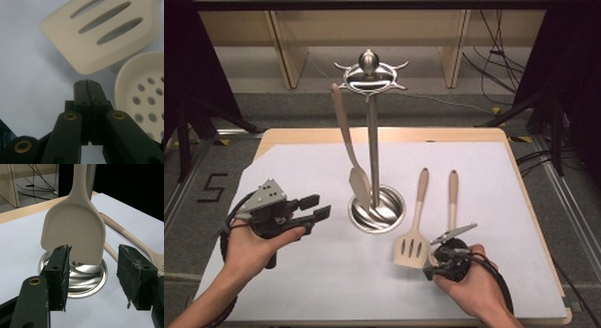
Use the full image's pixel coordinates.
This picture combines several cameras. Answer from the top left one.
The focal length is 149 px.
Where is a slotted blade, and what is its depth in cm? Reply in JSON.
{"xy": [102, 32], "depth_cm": 13.1}
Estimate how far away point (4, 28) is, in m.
0.19
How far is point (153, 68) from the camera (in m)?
0.12
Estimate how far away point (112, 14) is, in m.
0.14
